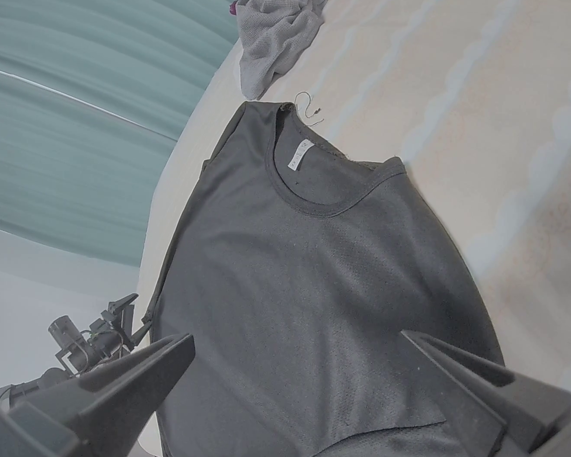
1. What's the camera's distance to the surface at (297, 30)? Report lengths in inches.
I'd estimate 10.2 inches.
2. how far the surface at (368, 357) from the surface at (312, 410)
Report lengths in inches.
Just about 2.3 inches.
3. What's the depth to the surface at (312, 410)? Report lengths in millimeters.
Its depth is about 124 millimeters.
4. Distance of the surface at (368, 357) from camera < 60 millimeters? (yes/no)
no
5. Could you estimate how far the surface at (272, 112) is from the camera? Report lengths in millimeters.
Close to 269 millimeters.
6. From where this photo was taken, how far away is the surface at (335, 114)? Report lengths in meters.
Depth: 0.193 meters.
